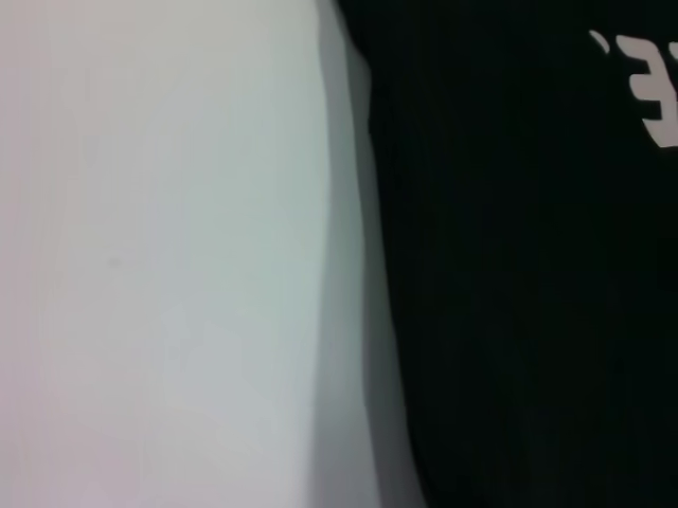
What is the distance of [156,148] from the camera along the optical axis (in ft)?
0.60

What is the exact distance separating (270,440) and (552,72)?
0.18 metres

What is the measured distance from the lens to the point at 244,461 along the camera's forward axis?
0.17 m

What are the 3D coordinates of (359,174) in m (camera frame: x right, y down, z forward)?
(0.009, -0.028, 0.216)

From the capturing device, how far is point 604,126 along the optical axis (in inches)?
10.38

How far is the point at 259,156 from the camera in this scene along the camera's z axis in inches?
7.83

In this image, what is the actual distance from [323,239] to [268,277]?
2.3 centimetres

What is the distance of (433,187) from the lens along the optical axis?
216mm

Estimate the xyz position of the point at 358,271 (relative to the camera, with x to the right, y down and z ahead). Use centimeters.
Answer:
(0.9, 0.5, 20.6)

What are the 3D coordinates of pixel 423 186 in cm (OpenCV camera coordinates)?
(3.0, -2.3, 21.4)

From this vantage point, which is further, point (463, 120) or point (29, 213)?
point (463, 120)

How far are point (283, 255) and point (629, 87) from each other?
18.2 cm

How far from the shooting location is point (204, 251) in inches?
7.22

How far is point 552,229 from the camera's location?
0.778 feet

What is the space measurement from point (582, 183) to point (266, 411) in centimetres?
15.1

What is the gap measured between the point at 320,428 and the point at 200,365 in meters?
0.04

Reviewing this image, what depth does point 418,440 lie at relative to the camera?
0.652ft

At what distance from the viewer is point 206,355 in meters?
0.18

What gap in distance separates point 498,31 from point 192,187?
14.5cm

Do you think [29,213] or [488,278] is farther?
[488,278]

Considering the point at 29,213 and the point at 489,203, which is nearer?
the point at 29,213
